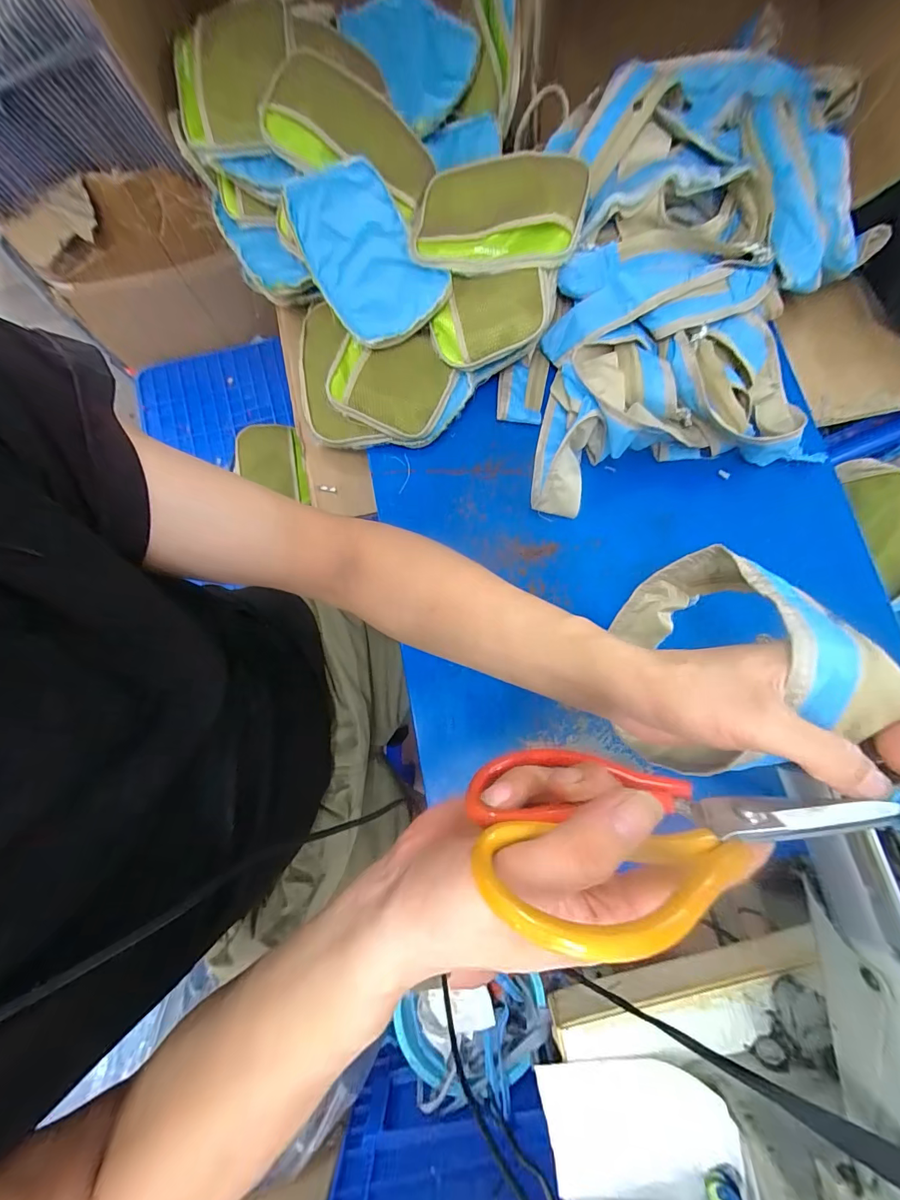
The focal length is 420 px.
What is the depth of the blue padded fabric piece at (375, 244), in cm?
48.5
